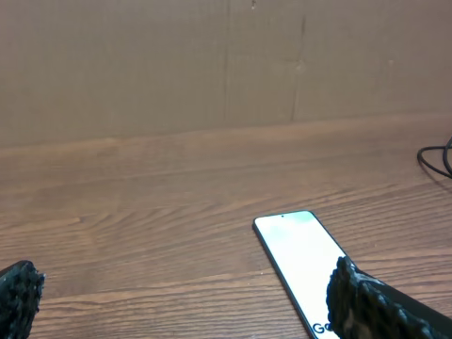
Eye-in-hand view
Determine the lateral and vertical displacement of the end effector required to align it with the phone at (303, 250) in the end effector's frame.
12.1cm right and 14.4cm down

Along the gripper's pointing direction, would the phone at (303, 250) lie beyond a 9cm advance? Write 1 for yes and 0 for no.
1

